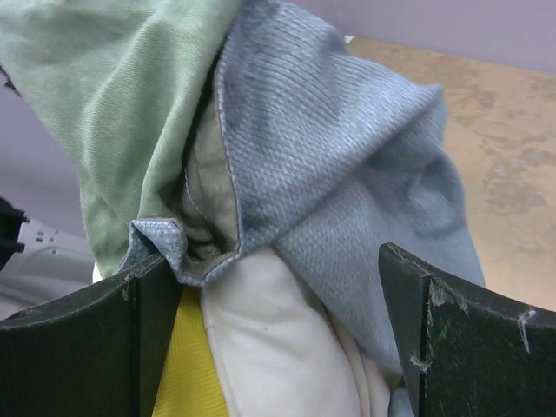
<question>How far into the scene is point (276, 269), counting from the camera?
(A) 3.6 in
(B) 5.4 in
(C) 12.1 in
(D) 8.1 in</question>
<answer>B</answer>
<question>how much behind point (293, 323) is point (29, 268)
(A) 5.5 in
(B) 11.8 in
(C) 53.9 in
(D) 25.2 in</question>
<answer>B</answer>
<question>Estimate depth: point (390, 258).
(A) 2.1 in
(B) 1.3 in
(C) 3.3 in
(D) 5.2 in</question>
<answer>D</answer>
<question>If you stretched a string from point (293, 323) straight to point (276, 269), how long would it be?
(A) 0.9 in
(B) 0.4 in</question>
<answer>A</answer>
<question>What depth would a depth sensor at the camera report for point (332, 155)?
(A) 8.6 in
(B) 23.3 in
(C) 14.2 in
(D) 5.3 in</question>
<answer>D</answer>
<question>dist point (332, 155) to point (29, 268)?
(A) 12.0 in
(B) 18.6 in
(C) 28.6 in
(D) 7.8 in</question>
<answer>B</answer>
